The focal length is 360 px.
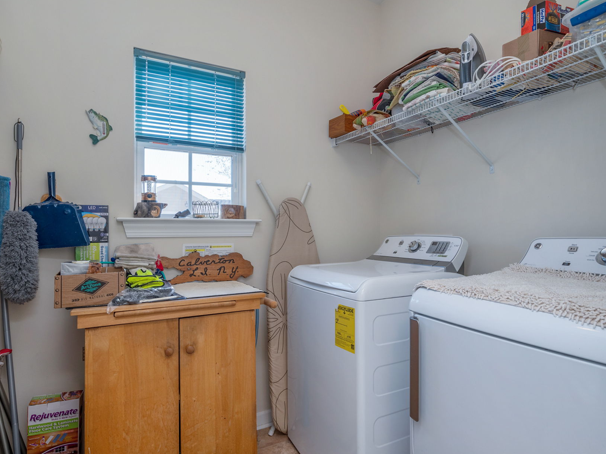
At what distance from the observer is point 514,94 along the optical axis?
162 centimetres

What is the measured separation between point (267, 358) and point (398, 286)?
1.11 meters

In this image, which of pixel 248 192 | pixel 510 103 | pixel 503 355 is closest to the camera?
pixel 503 355

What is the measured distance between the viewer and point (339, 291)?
5.12ft

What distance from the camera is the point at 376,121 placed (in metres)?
2.15

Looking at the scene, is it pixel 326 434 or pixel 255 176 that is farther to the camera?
pixel 255 176

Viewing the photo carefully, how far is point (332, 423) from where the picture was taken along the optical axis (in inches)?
63.5

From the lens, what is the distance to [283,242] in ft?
7.38

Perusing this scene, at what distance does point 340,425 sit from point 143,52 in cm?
208

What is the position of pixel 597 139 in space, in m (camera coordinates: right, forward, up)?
(1.22, 1.46, 0.36)

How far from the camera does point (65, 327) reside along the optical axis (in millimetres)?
1766

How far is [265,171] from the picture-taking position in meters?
2.26

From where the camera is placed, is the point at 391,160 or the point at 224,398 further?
the point at 391,160

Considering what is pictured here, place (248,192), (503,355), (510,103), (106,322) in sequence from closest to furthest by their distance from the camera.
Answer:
(503,355), (106,322), (510,103), (248,192)

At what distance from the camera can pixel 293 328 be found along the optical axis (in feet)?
6.48

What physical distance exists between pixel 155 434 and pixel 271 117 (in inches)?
69.6

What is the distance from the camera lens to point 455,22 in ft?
6.81

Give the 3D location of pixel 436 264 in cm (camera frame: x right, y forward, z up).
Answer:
(67, 180, -19)

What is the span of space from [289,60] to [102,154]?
1.27 metres

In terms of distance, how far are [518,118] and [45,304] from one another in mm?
2420

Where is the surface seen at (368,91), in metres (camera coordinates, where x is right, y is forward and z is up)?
(0.49, 2.70, 1.02)

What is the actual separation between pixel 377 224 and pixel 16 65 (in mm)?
2236

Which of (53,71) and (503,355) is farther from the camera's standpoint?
(53,71)
